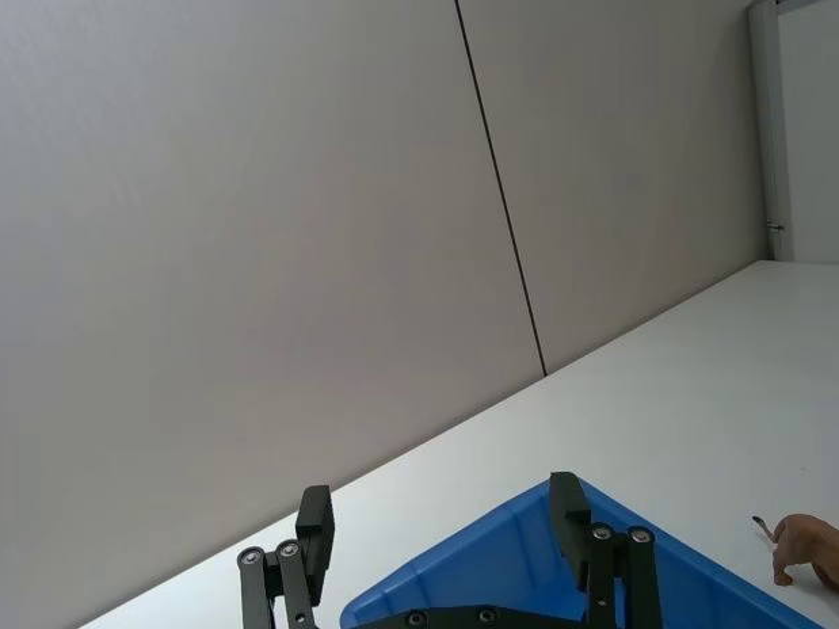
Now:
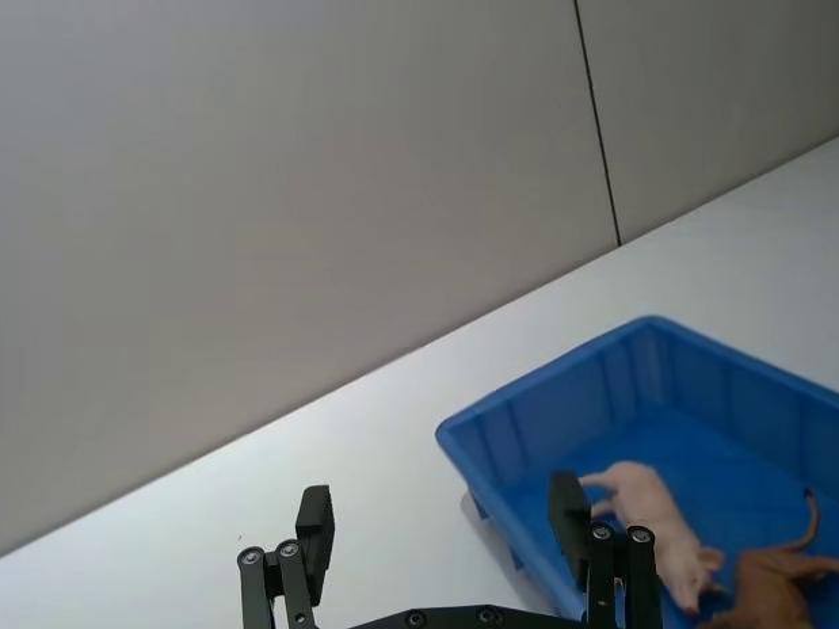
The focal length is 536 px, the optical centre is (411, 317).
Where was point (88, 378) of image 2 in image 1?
out of view
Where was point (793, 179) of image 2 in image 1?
[697, 314]
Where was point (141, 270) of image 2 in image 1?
[31, 412]
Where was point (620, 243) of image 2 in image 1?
[545, 372]
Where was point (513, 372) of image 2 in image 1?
[434, 520]
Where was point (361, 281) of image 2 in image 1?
[279, 417]
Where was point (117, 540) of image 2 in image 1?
out of view
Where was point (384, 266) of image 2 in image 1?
[304, 401]
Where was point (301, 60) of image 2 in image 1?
[224, 201]
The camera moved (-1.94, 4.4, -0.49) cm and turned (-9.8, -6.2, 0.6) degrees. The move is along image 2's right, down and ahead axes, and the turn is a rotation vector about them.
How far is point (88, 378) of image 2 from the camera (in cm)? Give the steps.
Match in image 1: out of view, so can't triangulate
Depth by eye ≈ 46.7 cm
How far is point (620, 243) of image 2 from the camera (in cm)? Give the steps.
Match in image 1: (545, 372)
Lens distortion: small
Without the rotation = (545, 372) rotated by (9.8, 6.2, -0.6) degrees = (608, 279)
Parallax in y = 279 - 243 = 36 px
Pixels from centre = 279 - 317 = -38 px
Depth = (focal length × move down - pixels from centre × move ahead) / parallax = (536 × 4.4 - (-38) × (-0.49)) / 36 = (2358.4 - 18.62) / 36 = 2339.78 / 36 = 65.0 cm
